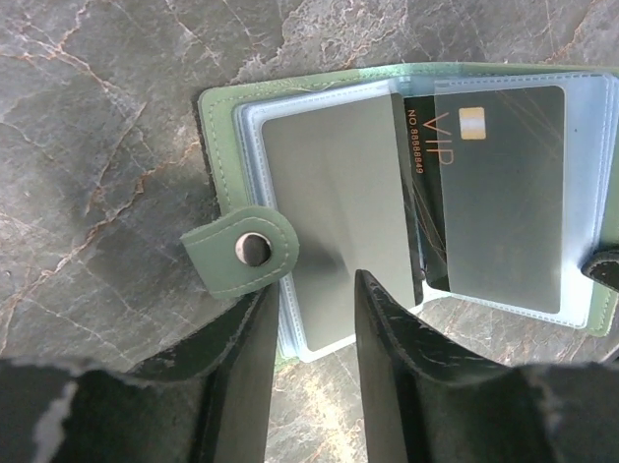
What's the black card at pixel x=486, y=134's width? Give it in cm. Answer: Around 5.0 cm.
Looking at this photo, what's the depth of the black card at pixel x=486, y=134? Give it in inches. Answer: Around 5.5 in.
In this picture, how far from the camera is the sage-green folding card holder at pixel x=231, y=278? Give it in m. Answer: Around 0.122 m.
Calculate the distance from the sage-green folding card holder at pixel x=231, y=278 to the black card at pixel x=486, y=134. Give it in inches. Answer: Around 3.7 in.
